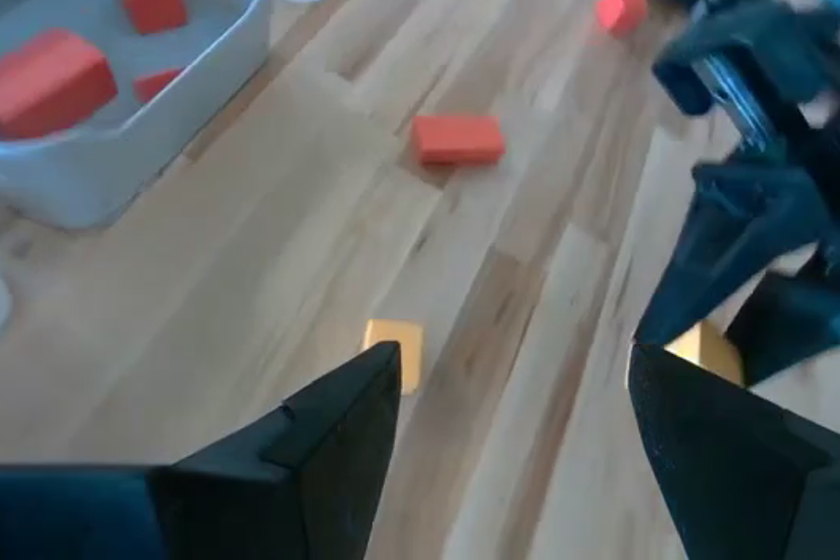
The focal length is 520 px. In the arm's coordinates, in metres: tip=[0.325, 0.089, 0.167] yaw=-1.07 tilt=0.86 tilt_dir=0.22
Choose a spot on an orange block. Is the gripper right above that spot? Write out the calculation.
Orange block: pixel (458, 138)
Going straight down, the gripper lands at: (395, 467)
Gap right in the picture ~ 0.026 m
Gap up in the picture ~ 0.208 m
Picture right, in the arm's axes = (cos(yaw), sin(yaw)) = (cos(-1.07), sin(-1.07)) = (0.480, -0.877)
Picture up, in the arm's axes = (-sin(yaw), cos(yaw)) = (0.877, 0.480)
Move = gap right * picture right + gap up * picture up = 0.026 * (0.480, -0.877) + 0.208 * (0.877, 0.480) = (0.195, 0.077) m
New position = tip + move = (0.325, 0.089) + (0.195, 0.077) = (0.520, 0.166) m
Length of the move = sqrt(0.195**2 + 0.077**2) = 0.210 m
Lined up (within 0.02 m)? 0.210 >= 0.02, so no
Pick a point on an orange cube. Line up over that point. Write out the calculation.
Orange cube: pixel (151, 83)
Going straight down, the gripper lands at: (395, 467)
Gap right in the picture ~ -0.148 m
Gap up in the picture ~ 0.180 m
Picture right, in the arm's axes = (cos(yaw), sin(yaw)) = (cos(-1.07), sin(-1.07)) = (0.480, -0.877)
Picture up, in the arm's axes = (-sin(yaw), cos(yaw)) = (0.877, 0.480)
Move = gap right * picture right + gap up * picture up = -0.148 * (0.480, -0.877) + 0.180 * (0.877, 0.480) = (0.087, 0.216) m
New position = tip + move = (0.325, 0.089) + (0.087, 0.216) = (0.412, 0.305) m
Length of the move = sqrt(0.087**2 + 0.216**2) = 0.233 m
Lined up to begin with (within 0.02 m)? 0.233 >= 0.02, so no
